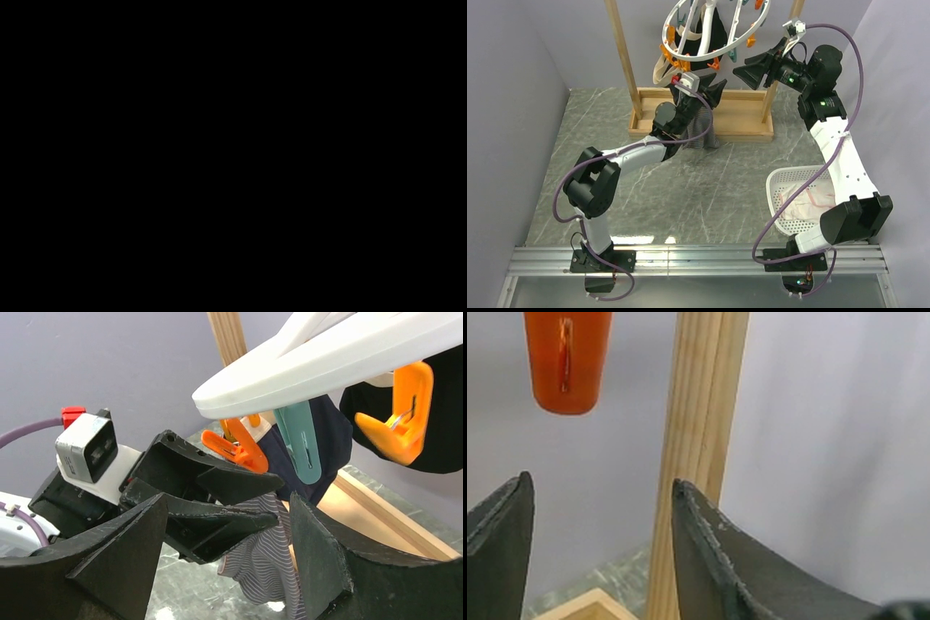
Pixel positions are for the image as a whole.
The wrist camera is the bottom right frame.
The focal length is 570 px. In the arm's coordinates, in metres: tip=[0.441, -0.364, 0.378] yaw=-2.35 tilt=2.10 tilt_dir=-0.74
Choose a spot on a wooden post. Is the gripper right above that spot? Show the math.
Wooden post: at (706, 436)
Where the gripper would land: (602, 490)
Offset right in the picture ≈ 0.066 m
Offset up in the picture ≈ 0.223 m
Picture right, in the arm's axes = (cos(yaw), sin(yaw)) = (cos(-2.35), sin(-2.35)) = (-0.703, -0.711)
Picture up, in the arm's axes = (-sin(yaw), cos(yaw)) = (0.711, -0.703)
Move = offset right · picture right + offset up · picture up = 0.066 · (-0.703, -0.711) + 0.223 · (0.711, -0.703) = (0.112, -0.204) m
New position = tip + move = (0.441, -0.364) + (0.112, -0.204) = (0.553, -0.568) m
Length of the move = √(0.112² + (-0.204)²) = 0.233 m
Lined up (within 0.02 m)? 0.233 ≥ 0.02, so no
